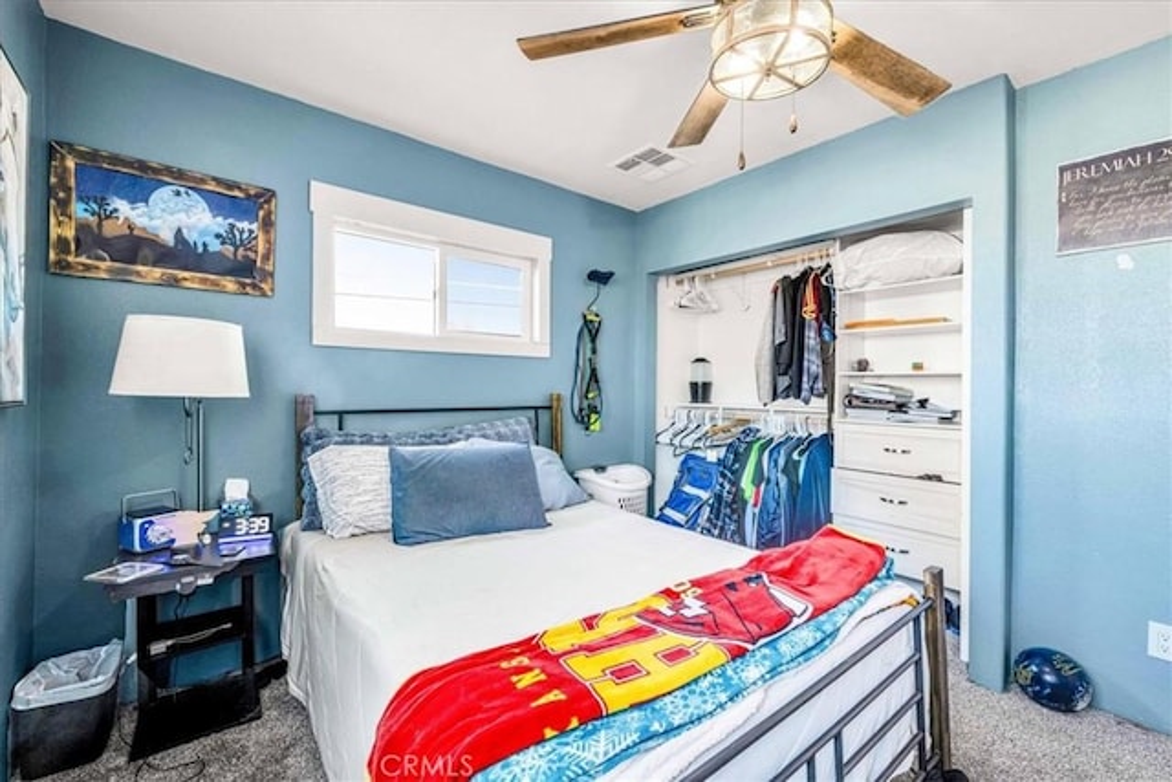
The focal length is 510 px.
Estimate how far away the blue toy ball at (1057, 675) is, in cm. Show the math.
Edge pixels: (1013, 664), (1093, 695)
True size ≈ 34.8 cm
Size in pixels = √((1093 − 1013)² + (695 − 664)²) = 86 px
Distance from the camera = focal length × true size / size in pixels = 510 × 34.8 / 86 = 206.4 cm
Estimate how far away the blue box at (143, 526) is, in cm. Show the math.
Edge pixels: (118, 531), (173, 531)
True size ≈ 20.6 cm
Size in pixels = 173 − 118 = 55 px
Distance from the camera = focal length × true size / size in pixels = 510 × 20.6 / 55 = 191.0 cm
